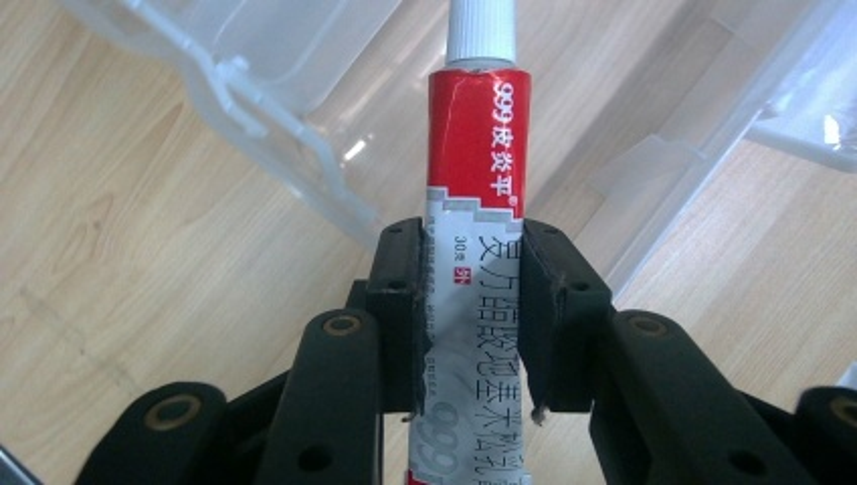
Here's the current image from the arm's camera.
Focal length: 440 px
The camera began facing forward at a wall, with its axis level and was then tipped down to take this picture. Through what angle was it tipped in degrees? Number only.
85
